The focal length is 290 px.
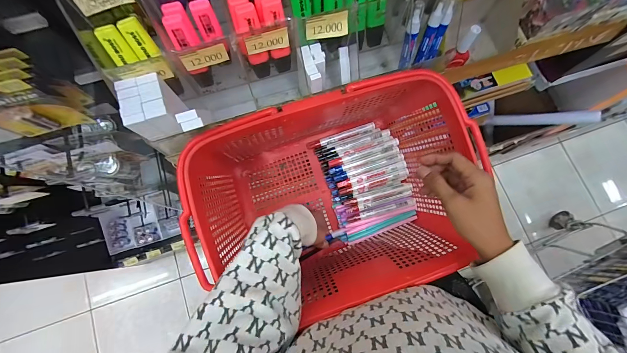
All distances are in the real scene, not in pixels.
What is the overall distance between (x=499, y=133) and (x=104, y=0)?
1414 mm

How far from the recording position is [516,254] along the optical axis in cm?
32.8

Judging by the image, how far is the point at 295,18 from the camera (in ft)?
1.145

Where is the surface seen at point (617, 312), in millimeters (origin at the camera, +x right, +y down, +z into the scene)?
(686, 306, 645)

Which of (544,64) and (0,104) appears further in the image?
(544,64)

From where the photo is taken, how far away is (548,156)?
152.4 cm

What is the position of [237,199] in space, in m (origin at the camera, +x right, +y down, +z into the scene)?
(-0.148, 0.044, 0.553)

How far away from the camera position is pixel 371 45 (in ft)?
1.397

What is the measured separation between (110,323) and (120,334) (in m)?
0.066

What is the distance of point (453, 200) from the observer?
345 mm

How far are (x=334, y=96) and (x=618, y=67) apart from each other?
2.993 ft

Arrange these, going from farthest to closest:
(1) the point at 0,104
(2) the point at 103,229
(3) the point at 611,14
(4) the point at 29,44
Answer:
(2) the point at 103,229 > (4) the point at 29,44 > (3) the point at 611,14 > (1) the point at 0,104

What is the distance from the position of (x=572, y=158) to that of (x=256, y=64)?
5.834ft

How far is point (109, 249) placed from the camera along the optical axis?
3.559ft

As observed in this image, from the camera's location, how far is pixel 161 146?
1.271 feet

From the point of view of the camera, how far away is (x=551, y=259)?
1326 millimetres

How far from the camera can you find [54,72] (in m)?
0.546

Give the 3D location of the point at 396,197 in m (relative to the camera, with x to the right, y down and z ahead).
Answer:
(0.167, 0.043, 0.573)

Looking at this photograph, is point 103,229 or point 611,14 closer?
point 611,14

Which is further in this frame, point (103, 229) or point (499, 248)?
point (103, 229)

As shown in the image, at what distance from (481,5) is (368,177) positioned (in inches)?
13.58

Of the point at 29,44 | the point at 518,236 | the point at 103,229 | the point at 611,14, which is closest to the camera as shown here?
the point at 611,14

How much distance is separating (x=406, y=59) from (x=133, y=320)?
1519mm
